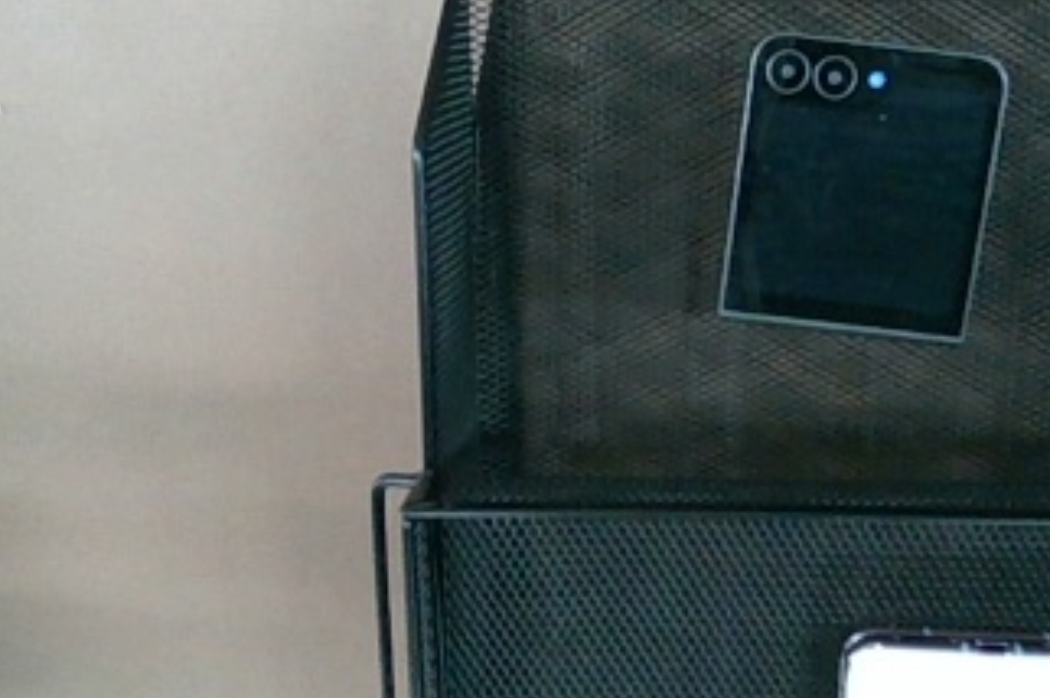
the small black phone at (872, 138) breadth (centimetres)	7.1
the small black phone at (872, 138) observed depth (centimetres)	35.4
